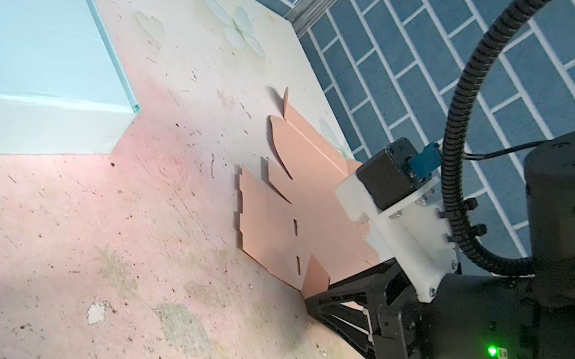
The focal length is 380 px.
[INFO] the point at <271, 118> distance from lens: 509 mm.
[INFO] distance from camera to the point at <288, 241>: 397 mm.
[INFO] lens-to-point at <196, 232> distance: 293 mm.
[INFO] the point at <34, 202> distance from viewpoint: 195 mm.
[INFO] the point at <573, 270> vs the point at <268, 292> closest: The point at <573, 270>.
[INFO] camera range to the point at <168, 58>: 386 mm.
